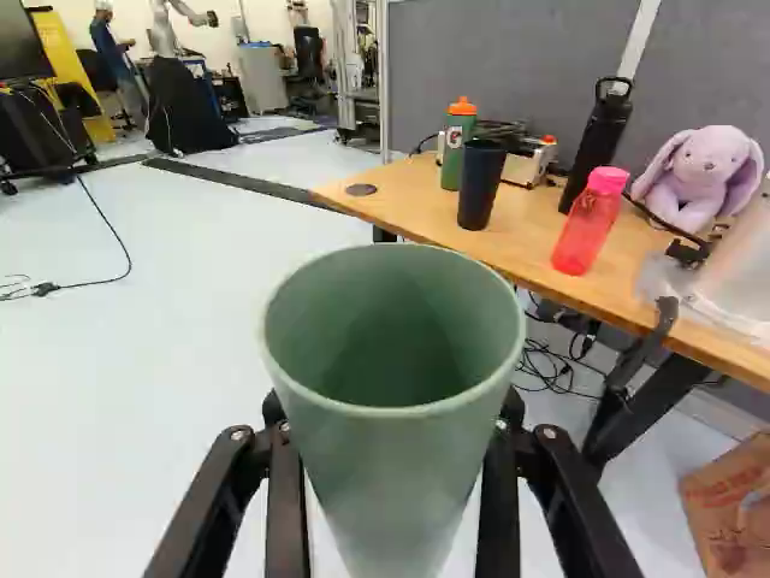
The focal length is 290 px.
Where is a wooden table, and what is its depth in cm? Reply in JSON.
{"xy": [416, 199], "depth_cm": 76.2}
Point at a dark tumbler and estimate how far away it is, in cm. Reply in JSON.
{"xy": [480, 188], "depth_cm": 55.8}
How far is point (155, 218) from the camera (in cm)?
218.9
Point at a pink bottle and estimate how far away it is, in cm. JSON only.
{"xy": [590, 222], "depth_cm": 44.3}
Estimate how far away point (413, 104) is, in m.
1.150
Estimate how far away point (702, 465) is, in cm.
84.8
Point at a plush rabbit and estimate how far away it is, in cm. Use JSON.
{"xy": [698, 181], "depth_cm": 55.8}
